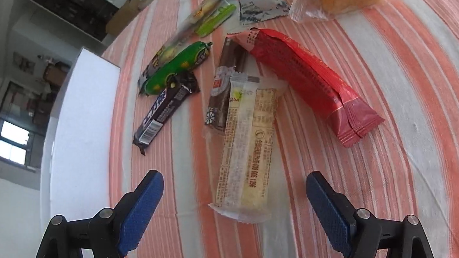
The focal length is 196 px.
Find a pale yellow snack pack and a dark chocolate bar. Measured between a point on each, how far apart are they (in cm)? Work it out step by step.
Pale yellow snack pack: at (249, 143), depth: about 13.8 cm
Dark chocolate bar: at (164, 108), depth: about 18.7 cm
Offset across the image: about 8.4 cm
Depth offset = 18.7 - 13.8 = 4.9 cm
Total distance = sqrt(offset across the image^2 + depth offset^2) = sqrt(8.4^2 + 4.9^2) = 9.7 cm
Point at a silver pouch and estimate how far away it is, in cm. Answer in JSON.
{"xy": [258, 1], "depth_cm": 16.0}
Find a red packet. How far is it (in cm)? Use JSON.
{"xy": [305, 80], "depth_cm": 11.0}
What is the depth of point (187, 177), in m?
0.166
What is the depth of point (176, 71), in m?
0.199
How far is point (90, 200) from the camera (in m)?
0.203
